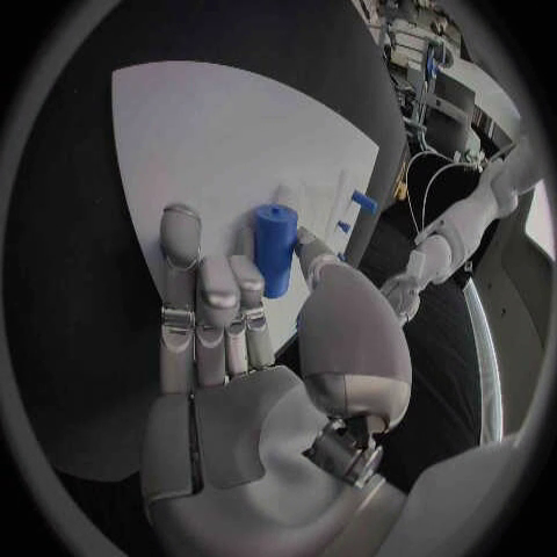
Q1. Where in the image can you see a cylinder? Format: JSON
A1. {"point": [275, 246]}

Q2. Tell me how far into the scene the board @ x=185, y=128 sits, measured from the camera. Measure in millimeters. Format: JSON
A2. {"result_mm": 61}

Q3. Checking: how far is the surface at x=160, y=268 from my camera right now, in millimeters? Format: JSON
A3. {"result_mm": 88}

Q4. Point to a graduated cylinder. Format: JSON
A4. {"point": null}

